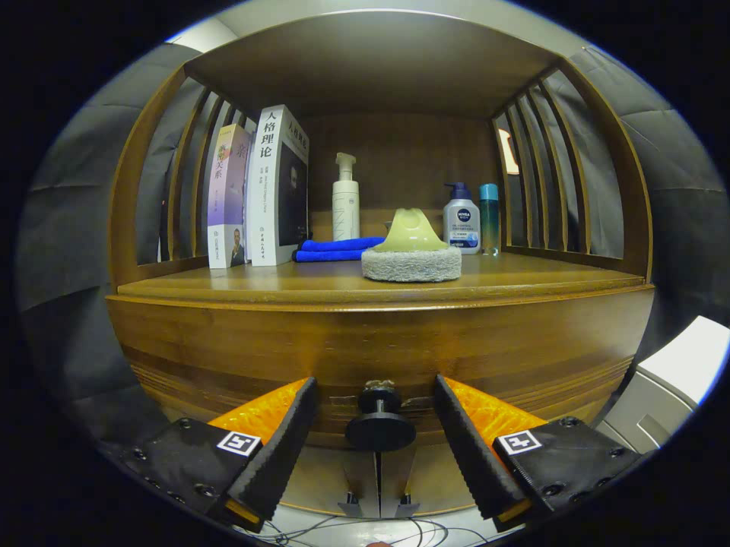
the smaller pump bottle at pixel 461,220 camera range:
37 centimeters
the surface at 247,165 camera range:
31 centimeters
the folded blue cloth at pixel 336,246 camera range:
33 centimeters
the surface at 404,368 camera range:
14 centimeters
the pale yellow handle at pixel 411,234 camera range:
17 centimeters
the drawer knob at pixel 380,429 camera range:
11 centimeters
